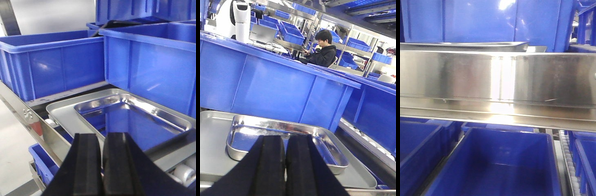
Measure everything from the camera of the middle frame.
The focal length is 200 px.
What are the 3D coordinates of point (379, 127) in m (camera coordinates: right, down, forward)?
(0.262, 0.094, 0.685)

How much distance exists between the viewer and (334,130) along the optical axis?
25.10 inches

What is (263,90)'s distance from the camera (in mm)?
517

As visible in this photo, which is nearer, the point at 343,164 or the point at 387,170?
the point at 343,164

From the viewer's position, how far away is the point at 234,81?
484mm

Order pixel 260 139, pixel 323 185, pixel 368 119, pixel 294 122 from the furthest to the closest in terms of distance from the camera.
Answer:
pixel 368 119 → pixel 294 122 → pixel 260 139 → pixel 323 185

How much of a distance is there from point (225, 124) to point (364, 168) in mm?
315

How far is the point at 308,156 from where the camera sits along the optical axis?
0.096m

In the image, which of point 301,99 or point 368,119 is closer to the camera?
point 301,99

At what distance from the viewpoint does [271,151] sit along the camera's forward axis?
9.6cm

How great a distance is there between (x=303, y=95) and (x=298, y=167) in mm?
491

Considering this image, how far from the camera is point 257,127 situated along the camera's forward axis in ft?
1.519

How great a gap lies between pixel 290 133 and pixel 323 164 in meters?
0.451

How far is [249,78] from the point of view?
0.502m

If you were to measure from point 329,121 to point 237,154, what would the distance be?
0.351m

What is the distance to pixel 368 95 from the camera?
0.745 meters

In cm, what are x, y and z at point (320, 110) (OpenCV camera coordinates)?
(6.5, 3.8, 60.4)

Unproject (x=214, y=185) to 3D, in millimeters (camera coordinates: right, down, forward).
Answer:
(-28, 30, 69)

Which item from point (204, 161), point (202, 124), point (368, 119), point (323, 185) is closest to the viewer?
point (323, 185)

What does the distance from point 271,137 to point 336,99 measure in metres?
0.529

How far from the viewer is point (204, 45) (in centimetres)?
43.4

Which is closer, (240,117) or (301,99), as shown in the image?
(240,117)

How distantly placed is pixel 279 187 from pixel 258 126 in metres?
0.399
